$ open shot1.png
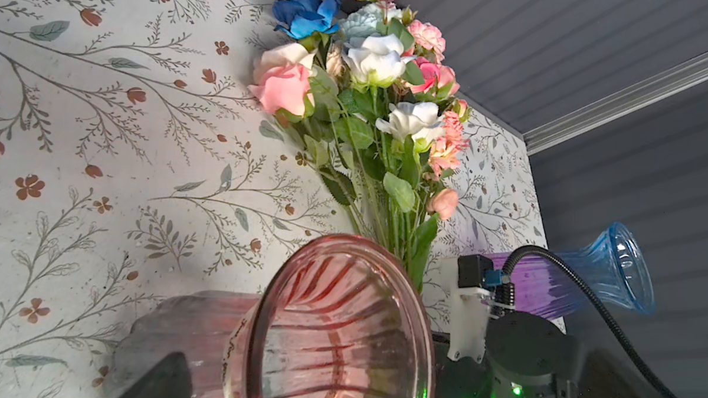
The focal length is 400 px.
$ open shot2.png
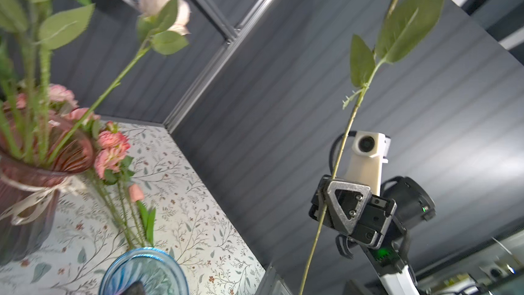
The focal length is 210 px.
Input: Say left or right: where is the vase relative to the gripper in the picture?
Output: left
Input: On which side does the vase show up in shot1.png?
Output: right
